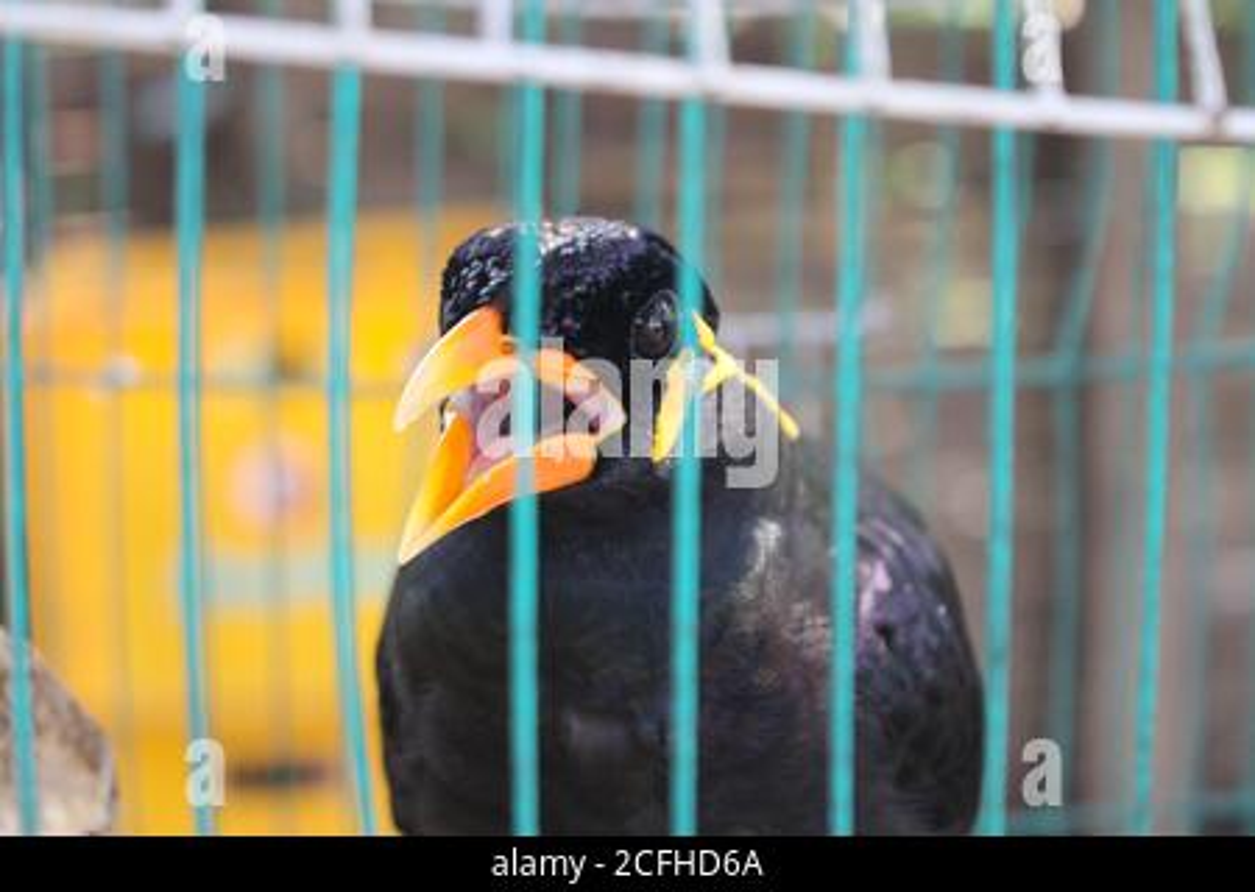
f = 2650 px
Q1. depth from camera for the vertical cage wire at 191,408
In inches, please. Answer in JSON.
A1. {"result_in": 14.8}

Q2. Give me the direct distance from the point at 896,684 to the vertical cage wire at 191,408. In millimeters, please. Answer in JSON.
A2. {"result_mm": 140}

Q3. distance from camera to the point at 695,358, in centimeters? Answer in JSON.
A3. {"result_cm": 41.9}

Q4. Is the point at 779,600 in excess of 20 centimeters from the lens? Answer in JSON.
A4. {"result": true}

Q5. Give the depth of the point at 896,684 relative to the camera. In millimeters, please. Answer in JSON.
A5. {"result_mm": 453}

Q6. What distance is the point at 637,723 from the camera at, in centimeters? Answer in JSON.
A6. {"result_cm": 43.1}

